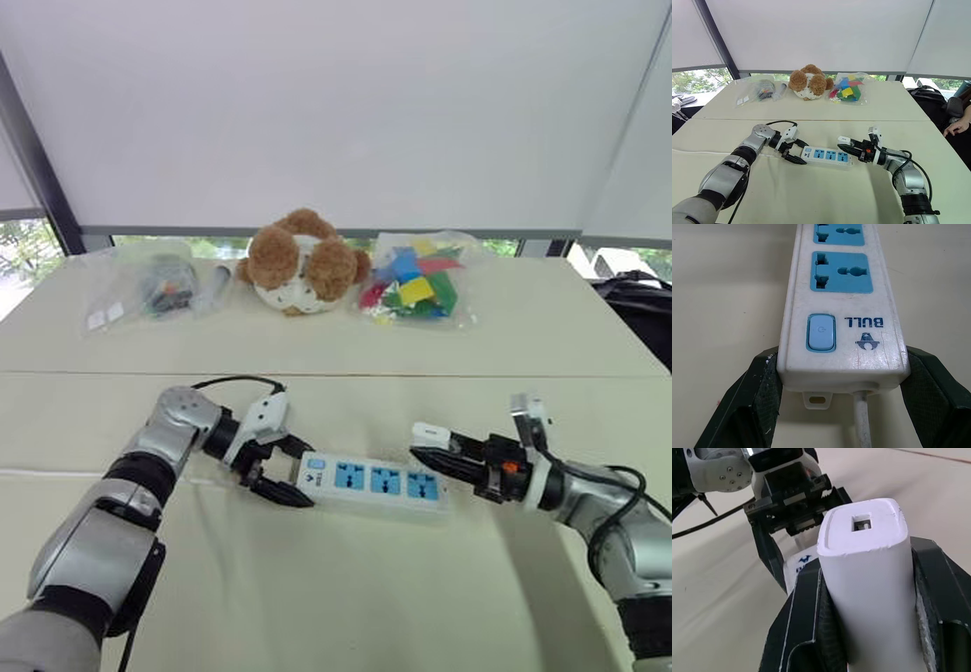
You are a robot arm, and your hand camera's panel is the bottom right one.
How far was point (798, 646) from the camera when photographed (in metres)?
0.062

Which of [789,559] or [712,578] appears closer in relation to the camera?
[789,559]

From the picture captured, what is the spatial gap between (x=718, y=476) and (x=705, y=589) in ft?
0.403

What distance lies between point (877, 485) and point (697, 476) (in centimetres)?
19.4

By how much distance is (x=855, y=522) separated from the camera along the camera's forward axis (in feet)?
0.269

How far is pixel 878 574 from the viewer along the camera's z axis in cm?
6.8

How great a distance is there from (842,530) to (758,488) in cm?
19.8

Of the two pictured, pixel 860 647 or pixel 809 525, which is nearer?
pixel 860 647

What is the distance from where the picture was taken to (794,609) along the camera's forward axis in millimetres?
68

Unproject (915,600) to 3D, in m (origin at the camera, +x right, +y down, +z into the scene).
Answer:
(0.023, 0.010, 0.074)

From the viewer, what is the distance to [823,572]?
7.4 centimetres

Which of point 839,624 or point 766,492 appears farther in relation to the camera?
point 766,492

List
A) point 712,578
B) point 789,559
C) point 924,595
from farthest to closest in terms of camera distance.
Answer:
point 712,578
point 789,559
point 924,595

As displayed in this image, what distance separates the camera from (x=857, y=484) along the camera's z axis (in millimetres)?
387

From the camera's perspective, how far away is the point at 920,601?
0.227 feet

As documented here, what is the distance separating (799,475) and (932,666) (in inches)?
8.44

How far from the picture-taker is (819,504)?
26.8 cm

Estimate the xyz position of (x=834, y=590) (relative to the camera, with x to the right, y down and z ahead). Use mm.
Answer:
(3, 7, 72)

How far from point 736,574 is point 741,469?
0.114m

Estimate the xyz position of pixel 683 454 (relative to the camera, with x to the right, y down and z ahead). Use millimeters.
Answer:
(-128, -98, 288)

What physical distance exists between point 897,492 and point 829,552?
275 mm

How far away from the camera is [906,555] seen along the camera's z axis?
69mm

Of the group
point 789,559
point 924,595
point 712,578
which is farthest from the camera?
point 712,578
